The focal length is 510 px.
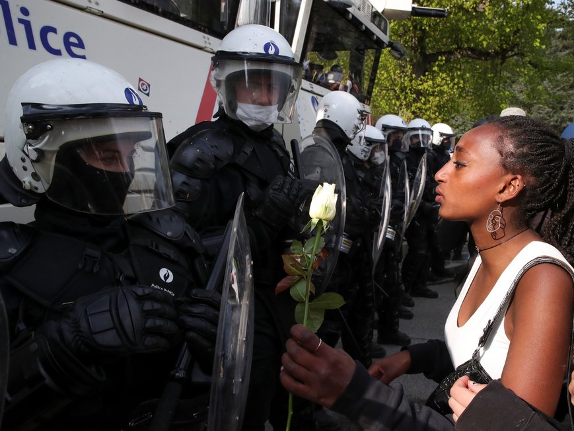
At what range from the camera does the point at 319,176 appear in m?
3.14

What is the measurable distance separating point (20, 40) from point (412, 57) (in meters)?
14.7

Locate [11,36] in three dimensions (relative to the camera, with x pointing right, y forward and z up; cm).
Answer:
(-136, 255, 89)

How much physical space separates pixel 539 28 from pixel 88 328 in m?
16.9

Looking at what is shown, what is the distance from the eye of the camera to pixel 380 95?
51.0 ft

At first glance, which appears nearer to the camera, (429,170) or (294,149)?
(294,149)

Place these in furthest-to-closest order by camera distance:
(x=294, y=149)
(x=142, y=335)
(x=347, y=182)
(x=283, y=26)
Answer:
(x=283, y=26) > (x=347, y=182) > (x=294, y=149) > (x=142, y=335)

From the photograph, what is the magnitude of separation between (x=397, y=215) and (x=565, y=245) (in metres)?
3.31

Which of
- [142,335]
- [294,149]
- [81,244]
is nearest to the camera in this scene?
[142,335]

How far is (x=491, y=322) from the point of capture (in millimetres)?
1375

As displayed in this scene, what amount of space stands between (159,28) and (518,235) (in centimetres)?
293

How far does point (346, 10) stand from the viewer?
671 centimetres

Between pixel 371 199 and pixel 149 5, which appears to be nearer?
pixel 149 5

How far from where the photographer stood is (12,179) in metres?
1.58

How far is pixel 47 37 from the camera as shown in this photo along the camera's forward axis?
2744 mm

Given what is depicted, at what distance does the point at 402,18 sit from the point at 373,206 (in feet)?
21.6

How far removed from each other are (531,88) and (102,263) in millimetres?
18106

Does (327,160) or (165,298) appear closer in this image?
(165,298)

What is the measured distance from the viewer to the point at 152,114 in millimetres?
1677

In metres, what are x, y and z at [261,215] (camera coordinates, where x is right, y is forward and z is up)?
(-0.12, 2.33, 0.00)

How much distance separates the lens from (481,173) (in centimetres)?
151

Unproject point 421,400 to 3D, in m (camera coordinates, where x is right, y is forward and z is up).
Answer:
(1.03, 3.93, -1.42)

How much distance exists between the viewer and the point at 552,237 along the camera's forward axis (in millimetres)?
1601
